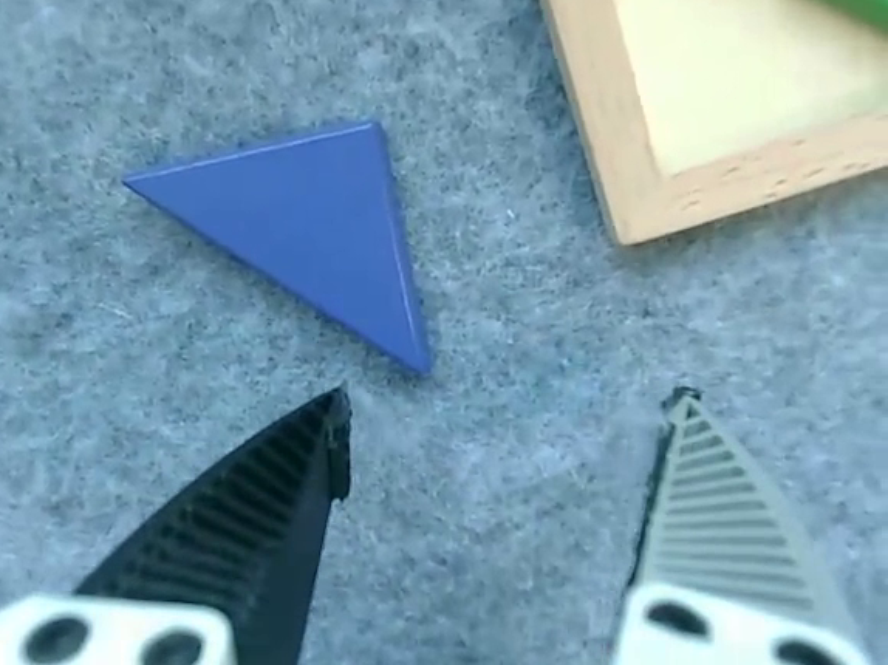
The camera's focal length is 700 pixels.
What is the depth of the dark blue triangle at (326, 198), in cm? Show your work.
Actual size ≈ 3.2 cm
Edges: (274, 279), (375, 123)
Apparent size = √((375 − 274)² + (279 − 123)²) = 186 px
Depth = focal length × actual size / apparent size = 700 × 3.2 / 186 = 12.0 cm
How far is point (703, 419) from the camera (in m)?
0.108
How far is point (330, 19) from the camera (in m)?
0.119
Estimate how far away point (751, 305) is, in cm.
12.4
